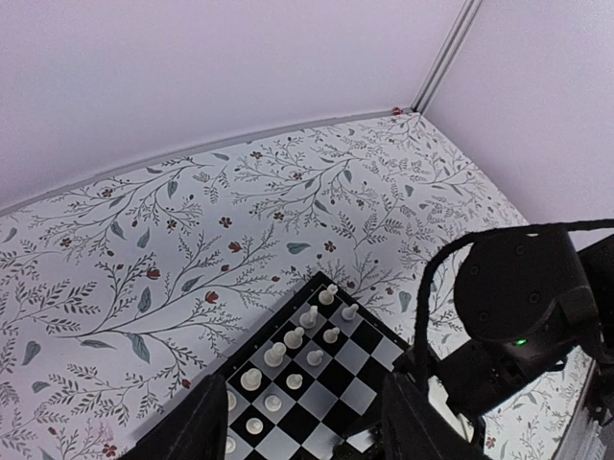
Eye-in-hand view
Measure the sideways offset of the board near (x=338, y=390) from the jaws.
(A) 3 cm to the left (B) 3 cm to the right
B
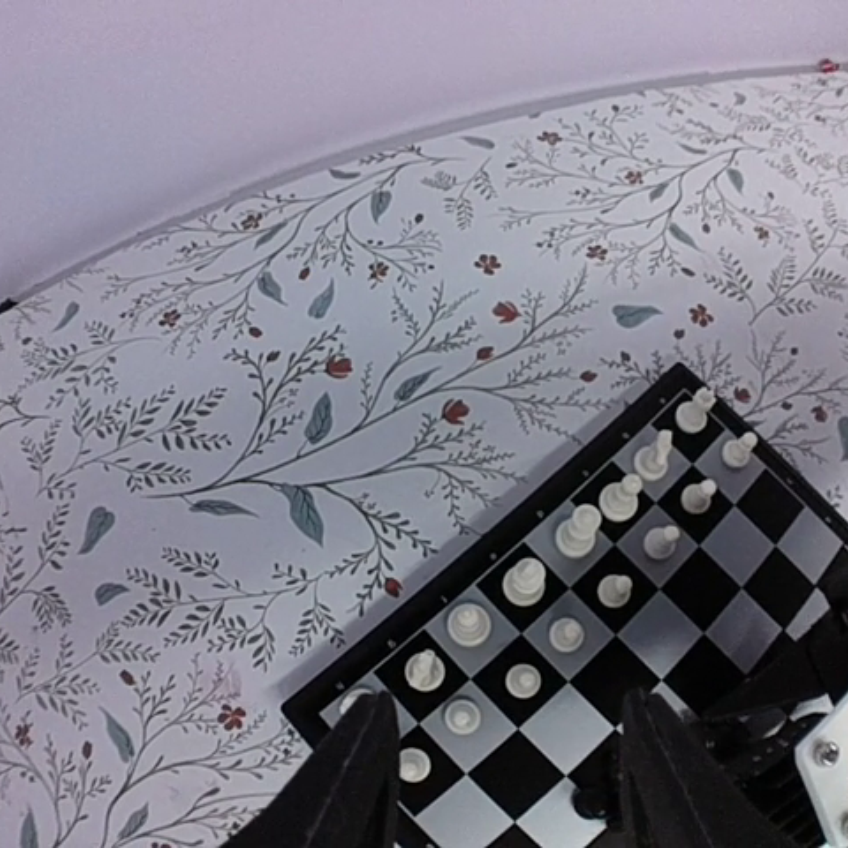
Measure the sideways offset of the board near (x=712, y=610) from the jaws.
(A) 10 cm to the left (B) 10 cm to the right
B
